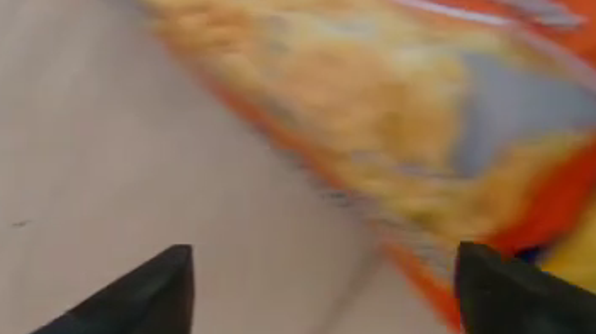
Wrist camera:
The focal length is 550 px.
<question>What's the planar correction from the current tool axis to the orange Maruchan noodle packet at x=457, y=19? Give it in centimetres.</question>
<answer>It's 2.8 centimetres right and 4.7 centimetres up.</answer>
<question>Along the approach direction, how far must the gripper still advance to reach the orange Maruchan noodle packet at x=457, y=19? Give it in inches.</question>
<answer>Still 0.8 inches.</answer>
